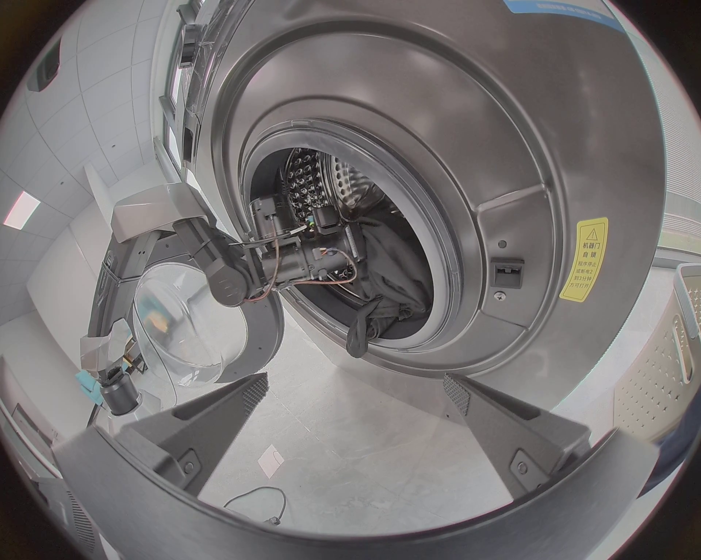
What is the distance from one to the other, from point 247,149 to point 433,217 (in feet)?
0.68

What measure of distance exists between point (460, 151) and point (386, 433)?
0.58 meters

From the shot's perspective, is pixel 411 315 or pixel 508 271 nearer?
pixel 508 271

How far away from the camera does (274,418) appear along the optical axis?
1.851 feet

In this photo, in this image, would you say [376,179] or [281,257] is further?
[281,257]

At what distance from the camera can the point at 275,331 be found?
16.17 inches

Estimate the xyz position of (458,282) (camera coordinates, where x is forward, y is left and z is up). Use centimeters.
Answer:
(13.1, -8.0, -0.2)

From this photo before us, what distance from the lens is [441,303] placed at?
15.2 centimetres

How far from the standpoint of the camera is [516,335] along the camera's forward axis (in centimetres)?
12.1

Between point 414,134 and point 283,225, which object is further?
point 283,225

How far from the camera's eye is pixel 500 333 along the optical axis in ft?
0.43

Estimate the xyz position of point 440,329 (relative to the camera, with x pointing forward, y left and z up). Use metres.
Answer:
(0.176, -0.089, -0.050)

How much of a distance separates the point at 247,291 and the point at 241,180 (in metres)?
0.15

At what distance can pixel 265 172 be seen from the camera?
0.21 meters

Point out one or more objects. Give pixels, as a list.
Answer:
- small white square scrap (270, 460)
- thin dark looped cable (255, 504)

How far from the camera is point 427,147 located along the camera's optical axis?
3.48 inches

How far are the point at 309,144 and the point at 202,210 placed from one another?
16.6cm

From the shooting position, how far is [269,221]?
19.9 centimetres
